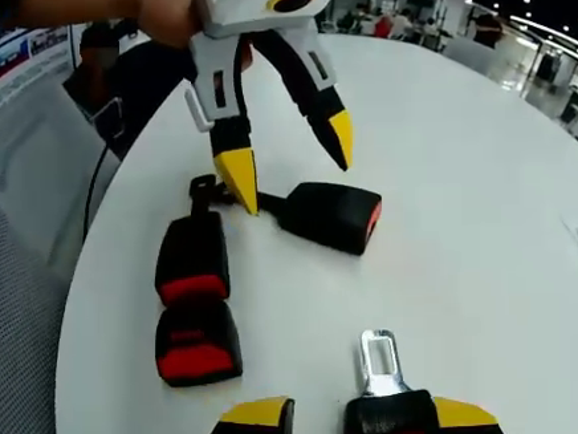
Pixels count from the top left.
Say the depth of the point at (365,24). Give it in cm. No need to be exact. 428 centimetres
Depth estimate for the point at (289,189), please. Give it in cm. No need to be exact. 29 centimetres
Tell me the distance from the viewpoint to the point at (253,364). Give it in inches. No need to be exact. 6 inches
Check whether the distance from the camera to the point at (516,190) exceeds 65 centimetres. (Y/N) N
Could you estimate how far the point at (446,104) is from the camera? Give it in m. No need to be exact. 0.52 metres
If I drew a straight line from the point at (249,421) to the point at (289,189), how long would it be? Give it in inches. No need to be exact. 9 inches
